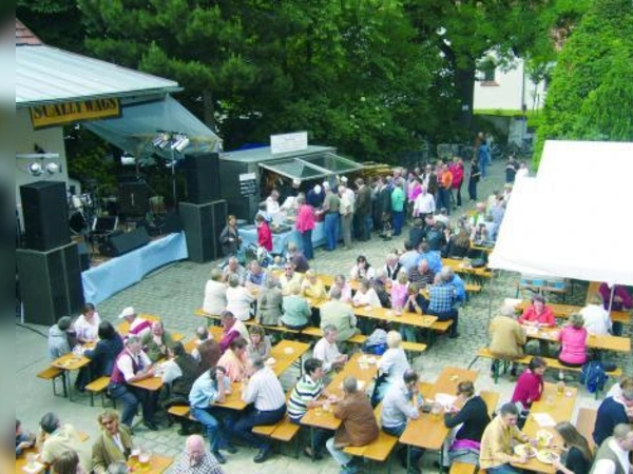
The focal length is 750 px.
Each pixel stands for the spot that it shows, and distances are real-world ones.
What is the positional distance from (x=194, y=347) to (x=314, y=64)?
16.5 m

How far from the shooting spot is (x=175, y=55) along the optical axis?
21166 mm

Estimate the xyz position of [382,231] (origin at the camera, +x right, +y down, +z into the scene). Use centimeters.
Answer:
(172, -15, 1956)

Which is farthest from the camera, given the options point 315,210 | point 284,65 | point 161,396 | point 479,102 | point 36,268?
point 479,102

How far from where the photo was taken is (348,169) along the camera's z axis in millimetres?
22157

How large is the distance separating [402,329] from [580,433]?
4.03m

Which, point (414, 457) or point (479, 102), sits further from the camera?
point (479, 102)

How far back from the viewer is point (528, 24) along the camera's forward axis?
99.2 feet

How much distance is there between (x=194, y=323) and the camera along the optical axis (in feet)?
44.8

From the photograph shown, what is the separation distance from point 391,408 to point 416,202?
11.0 metres

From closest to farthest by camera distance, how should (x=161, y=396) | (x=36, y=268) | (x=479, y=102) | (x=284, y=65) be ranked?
(x=161, y=396), (x=36, y=268), (x=284, y=65), (x=479, y=102)

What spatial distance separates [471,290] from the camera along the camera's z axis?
45.5ft

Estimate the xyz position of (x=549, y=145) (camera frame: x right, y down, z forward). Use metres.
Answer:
(4.38, -1.72, 14.07)

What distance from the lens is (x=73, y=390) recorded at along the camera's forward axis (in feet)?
36.2

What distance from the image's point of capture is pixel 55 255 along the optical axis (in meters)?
13.3

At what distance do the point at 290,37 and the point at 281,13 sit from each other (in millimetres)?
1529

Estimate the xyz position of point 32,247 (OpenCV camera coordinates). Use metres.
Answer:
(-4.96, 0.17, 13.26)

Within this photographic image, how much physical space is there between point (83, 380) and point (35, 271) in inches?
126

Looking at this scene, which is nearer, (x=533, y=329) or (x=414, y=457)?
(x=414, y=457)

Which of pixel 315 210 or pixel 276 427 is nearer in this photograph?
pixel 276 427

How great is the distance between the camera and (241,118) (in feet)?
84.2

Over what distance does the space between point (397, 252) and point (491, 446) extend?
6971 mm

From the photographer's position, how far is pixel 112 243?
52.5 feet
